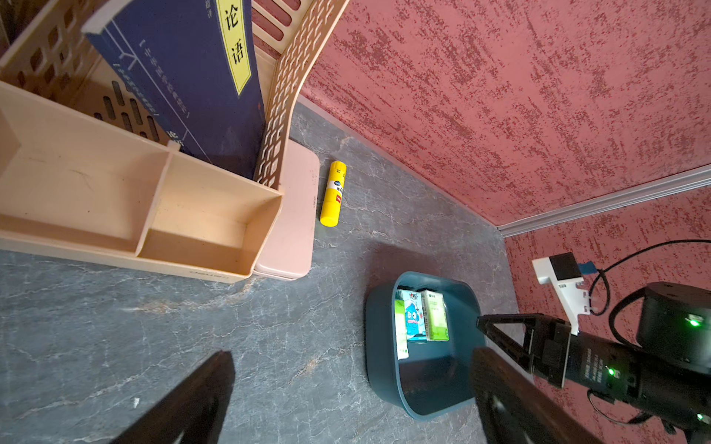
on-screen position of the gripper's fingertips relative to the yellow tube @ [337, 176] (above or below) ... below
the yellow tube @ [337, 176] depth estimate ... 14.6 in
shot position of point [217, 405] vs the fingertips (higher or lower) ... lower
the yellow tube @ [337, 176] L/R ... left
